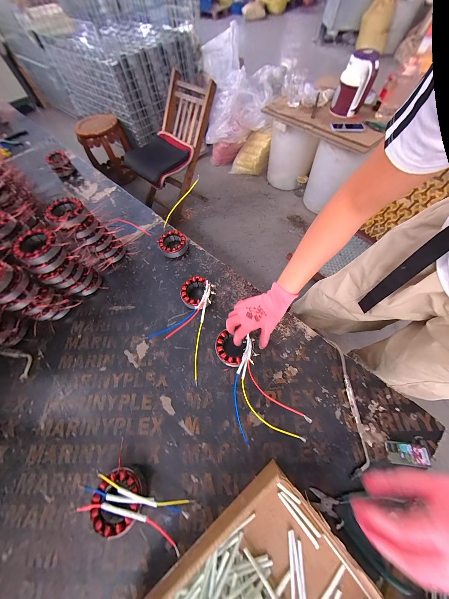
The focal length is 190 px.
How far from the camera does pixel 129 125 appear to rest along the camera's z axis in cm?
140.9

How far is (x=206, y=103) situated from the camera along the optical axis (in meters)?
1.049

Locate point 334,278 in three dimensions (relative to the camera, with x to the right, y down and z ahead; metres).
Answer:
(0.347, -0.066, 0.614)

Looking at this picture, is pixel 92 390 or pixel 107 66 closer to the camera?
pixel 92 390

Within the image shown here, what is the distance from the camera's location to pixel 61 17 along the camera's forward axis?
1.372m

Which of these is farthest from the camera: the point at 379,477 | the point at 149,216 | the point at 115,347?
the point at 149,216

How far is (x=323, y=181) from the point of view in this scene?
4.212 feet

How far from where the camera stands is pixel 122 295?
567 mm

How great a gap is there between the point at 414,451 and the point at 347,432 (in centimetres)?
10.8

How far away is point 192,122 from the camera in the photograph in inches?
45.03

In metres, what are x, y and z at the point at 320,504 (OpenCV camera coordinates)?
(0.166, 0.355, 0.338)

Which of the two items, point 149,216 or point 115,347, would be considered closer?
point 115,347

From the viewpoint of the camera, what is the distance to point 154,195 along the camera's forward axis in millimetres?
1441

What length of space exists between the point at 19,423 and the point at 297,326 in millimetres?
678

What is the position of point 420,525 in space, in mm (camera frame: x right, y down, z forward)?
(188, 217, 187)

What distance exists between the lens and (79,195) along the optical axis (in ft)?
2.614

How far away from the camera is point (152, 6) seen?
129.5 cm

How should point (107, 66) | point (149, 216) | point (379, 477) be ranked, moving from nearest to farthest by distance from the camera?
point (379, 477), point (149, 216), point (107, 66)

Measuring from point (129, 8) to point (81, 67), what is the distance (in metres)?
0.558

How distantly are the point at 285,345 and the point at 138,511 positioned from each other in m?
0.413

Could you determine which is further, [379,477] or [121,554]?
[121,554]

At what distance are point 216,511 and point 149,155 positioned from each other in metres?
1.579

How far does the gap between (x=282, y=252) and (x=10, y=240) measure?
1.227 metres
